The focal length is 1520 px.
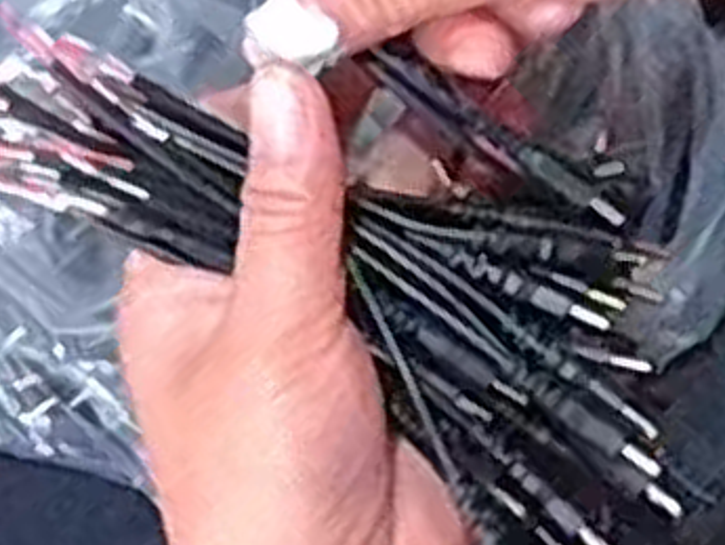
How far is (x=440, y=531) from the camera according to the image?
1.069 ft

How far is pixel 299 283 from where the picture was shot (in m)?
0.309

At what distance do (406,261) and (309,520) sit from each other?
6.0 cm

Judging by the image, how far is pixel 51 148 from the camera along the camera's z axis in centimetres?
32.5

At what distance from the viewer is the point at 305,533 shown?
303 mm

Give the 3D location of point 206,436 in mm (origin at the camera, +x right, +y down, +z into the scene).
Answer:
(-30, 32, 311)

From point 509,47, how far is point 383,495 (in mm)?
97

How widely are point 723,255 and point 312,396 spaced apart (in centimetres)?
12.1

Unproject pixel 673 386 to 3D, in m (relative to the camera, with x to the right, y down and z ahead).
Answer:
(0.077, 0.028, 0.375)

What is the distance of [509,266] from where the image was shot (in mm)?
328

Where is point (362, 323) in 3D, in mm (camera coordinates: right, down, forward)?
(0, 11, 326)

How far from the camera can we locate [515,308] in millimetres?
327

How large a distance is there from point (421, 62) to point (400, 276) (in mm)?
47

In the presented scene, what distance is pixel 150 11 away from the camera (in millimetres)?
350

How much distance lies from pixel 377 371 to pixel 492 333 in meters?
0.026

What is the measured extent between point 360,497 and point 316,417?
0.78 inches

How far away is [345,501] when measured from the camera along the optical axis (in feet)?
1.017

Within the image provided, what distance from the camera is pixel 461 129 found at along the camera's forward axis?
33.1cm
